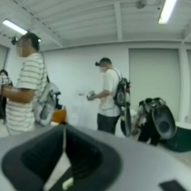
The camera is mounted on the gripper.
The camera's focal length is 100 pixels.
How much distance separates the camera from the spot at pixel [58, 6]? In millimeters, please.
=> 1433 millimeters
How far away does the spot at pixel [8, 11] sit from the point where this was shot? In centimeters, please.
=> 118.0 centimeters
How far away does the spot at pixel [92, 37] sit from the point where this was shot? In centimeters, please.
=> 283.2 centimeters
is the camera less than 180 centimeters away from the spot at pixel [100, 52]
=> No
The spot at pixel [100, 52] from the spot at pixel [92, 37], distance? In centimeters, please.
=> 53.9 centimeters
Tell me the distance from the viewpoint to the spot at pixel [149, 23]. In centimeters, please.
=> 206.1 centimeters
